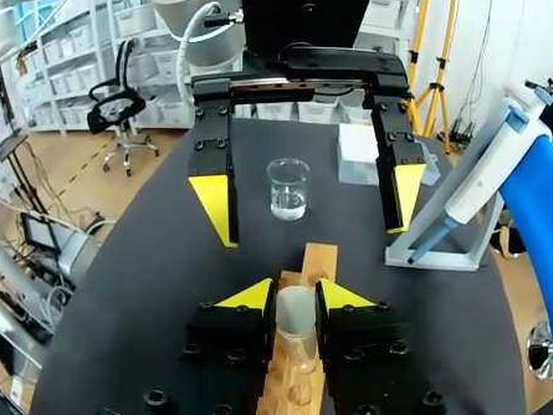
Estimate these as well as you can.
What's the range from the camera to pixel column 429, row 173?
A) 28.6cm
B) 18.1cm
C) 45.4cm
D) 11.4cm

C

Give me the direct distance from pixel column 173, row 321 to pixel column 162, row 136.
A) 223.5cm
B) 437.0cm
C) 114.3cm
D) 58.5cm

A

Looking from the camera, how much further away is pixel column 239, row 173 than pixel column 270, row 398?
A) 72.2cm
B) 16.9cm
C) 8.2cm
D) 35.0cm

D

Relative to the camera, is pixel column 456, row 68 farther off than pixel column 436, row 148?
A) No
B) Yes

B

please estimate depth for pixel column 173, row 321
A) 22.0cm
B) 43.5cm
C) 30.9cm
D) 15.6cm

C

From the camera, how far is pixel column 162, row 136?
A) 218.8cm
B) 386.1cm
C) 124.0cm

A

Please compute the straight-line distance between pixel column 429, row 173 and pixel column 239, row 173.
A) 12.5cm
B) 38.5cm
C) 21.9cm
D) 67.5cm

B

